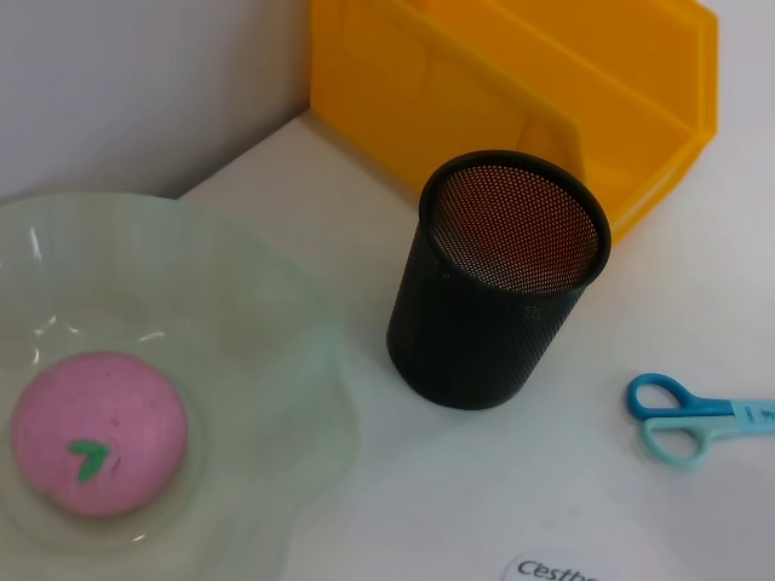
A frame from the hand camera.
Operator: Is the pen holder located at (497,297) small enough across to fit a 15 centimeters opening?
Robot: yes
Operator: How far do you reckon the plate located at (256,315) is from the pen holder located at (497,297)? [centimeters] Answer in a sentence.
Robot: The straight-line distance between the plate located at (256,315) and the pen holder located at (497,297) is 12.2 centimeters.
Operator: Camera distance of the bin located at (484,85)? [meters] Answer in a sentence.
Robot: From the viewpoint of this photo, the bin located at (484,85) is 0.353 meters away.
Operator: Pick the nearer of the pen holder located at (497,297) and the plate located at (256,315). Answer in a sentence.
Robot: The pen holder located at (497,297) and the plate located at (256,315) differ in depth, and the closer of them is the pen holder.
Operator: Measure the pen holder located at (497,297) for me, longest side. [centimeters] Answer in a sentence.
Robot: The span of the pen holder located at (497,297) along its longest direction is 12.7 centimeters.
